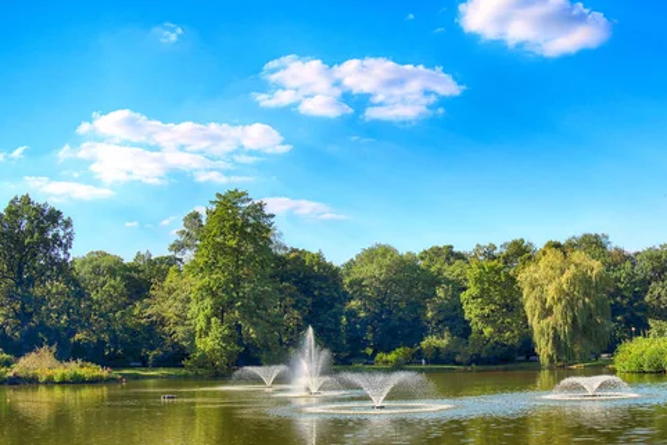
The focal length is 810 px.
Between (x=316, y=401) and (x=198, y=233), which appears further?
(x=198, y=233)

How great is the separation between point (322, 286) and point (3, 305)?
91.0 feet

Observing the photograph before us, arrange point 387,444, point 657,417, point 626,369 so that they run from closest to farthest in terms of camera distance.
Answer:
point 387,444 → point 657,417 → point 626,369

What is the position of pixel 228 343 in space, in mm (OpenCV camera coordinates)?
(-8071, 9253, 62206)

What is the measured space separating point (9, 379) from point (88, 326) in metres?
14.4

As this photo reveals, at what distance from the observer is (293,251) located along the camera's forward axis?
79.9 meters

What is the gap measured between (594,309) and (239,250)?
28.4 metres

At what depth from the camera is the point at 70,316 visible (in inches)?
2656

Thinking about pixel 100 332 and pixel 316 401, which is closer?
pixel 316 401

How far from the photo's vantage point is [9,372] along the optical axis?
179ft

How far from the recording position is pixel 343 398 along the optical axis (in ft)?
119

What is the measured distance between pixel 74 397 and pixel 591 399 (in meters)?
25.5

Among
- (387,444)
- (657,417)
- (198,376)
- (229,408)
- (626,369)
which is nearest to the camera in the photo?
(387,444)

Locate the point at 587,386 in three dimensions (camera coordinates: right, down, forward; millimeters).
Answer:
(10542, 6800, 33262)

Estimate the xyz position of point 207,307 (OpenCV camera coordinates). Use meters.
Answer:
(-9.90, 6.65, 63.74)

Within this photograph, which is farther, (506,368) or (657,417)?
(506,368)

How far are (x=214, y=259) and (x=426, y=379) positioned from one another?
21.4 metres

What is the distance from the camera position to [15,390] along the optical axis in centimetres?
4758

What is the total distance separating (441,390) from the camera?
40.2 m

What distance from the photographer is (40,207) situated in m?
69.4

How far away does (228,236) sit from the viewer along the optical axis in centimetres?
6637

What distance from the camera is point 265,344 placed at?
66.2 metres

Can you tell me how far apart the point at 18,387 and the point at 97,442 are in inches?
1254
